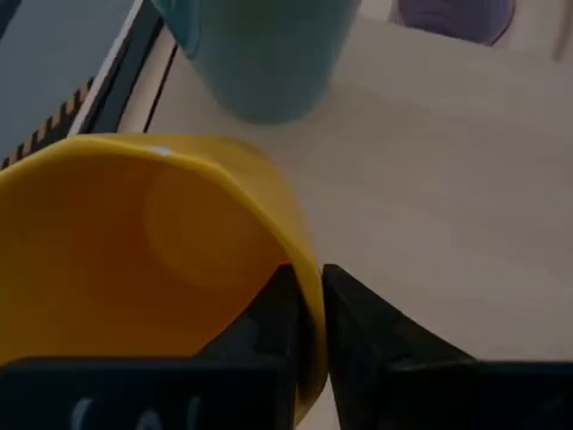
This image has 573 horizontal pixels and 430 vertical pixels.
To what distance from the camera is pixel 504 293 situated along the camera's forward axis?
0.205 meters

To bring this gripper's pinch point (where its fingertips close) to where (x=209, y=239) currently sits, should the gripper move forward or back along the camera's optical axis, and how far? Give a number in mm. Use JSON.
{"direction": "forward", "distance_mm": 44}

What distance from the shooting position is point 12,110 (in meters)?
1.280

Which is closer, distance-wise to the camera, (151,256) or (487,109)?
(151,256)

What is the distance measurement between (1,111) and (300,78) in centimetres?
149.5

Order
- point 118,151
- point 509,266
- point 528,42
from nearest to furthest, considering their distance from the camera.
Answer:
point 118,151 → point 509,266 → point 528,42

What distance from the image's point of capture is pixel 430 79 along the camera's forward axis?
22.8cm

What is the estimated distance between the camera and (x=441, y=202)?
21.5 cm

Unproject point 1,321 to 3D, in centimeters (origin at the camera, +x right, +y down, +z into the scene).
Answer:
(-7.0, 2.6, 9.2)

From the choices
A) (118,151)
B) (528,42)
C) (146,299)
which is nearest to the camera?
(118,151)

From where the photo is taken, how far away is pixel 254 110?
0.676 feet

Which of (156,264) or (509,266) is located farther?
(509,266)

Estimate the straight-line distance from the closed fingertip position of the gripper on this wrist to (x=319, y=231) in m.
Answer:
0.103

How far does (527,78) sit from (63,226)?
0.251m

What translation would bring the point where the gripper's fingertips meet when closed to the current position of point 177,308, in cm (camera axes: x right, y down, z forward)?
(-5.0, 1.6, 3.6)

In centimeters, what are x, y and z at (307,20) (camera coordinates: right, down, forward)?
(0.7, -6.8, 13.6)

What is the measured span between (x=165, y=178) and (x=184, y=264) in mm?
37

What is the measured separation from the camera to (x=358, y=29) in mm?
235

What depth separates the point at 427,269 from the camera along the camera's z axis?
20.8cm

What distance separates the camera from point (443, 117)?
0.224 meters

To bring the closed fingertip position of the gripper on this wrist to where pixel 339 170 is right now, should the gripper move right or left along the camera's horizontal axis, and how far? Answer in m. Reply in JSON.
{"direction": "right", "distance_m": 0.022}

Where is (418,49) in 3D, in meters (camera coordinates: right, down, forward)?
(0.079, -0.099, 0.232)

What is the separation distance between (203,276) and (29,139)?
1408 millimetres

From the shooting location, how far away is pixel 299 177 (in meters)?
0.217

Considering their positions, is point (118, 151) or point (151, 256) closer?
point (118, 151)

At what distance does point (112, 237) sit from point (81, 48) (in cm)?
147.4

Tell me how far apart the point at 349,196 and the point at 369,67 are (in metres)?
0.080
